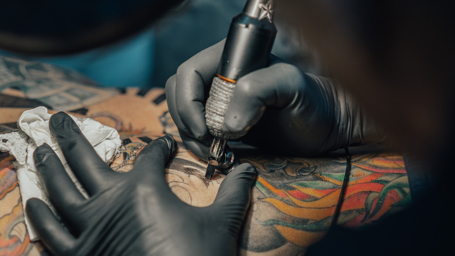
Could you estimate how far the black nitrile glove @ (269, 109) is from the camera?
about 27.0 cm
